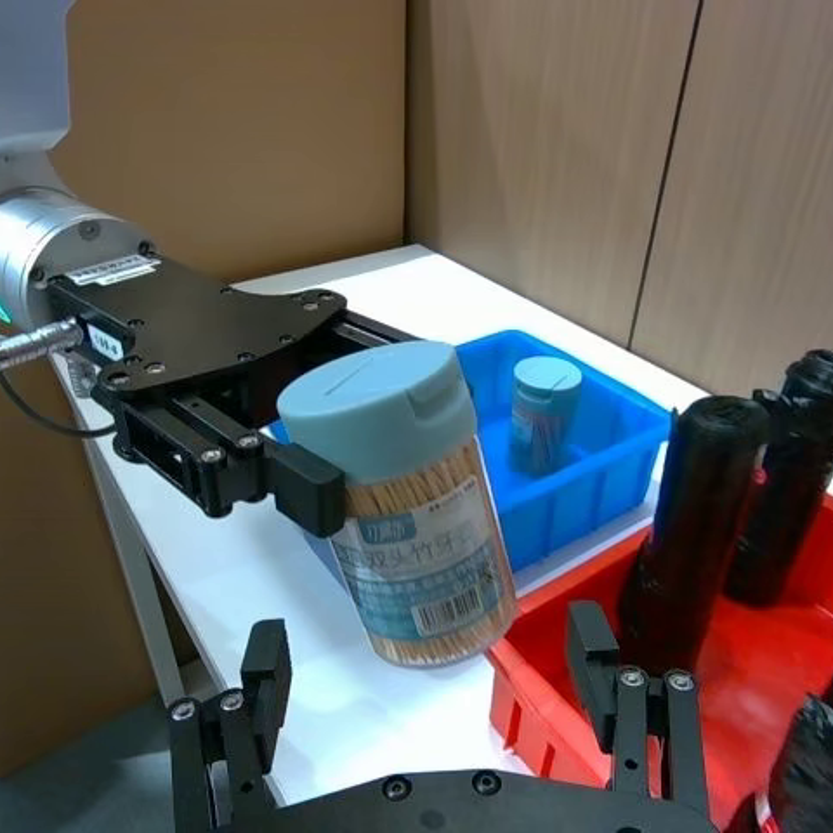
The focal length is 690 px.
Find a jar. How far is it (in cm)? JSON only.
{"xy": [406, 504], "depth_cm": 16.6}
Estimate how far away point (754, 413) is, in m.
0.30
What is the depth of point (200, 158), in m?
0.75
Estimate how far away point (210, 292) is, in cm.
23.5
